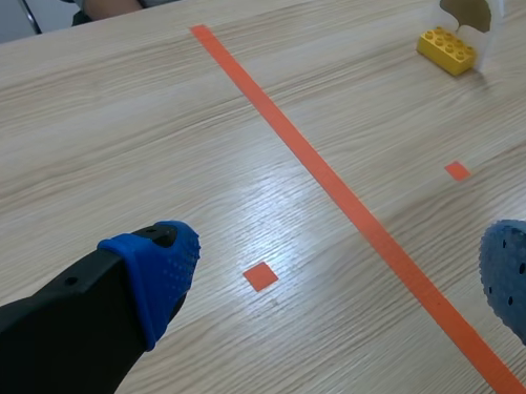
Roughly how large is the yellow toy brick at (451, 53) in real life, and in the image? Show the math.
Physical size ~ 7.0 cm
Opposite edges: (422, 33), (471, 66)
Size in pixels = sqrt((471 - 422)**2 + (66 - 33)**2) = 59 px
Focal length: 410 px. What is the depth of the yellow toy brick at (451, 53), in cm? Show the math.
Depth = focal length * physical size / size in pixels = 410 * 7.0 / 59 = 48.6 cm
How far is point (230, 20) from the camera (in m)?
0.507
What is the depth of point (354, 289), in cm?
31.8
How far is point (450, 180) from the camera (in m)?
0.390
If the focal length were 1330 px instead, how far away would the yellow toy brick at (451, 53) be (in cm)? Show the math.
Depth = focal length * physical size / size in pixels = 1330 * 7.0 / 59 = 157.8 cm
